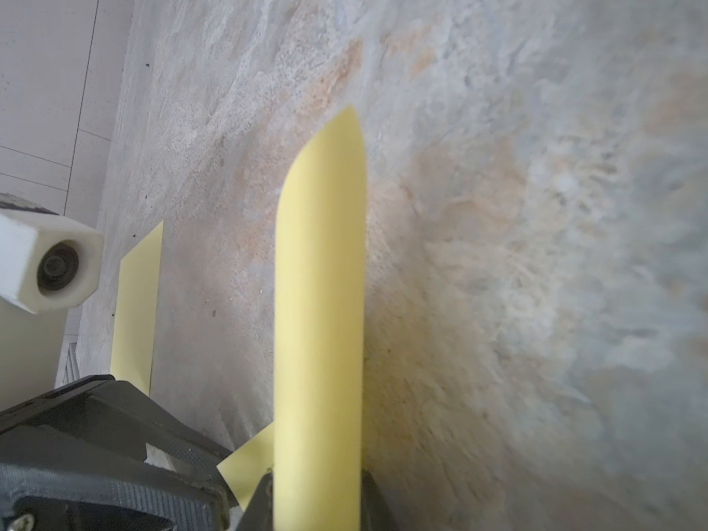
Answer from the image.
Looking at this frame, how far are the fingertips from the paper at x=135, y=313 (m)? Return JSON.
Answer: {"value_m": 0.263}
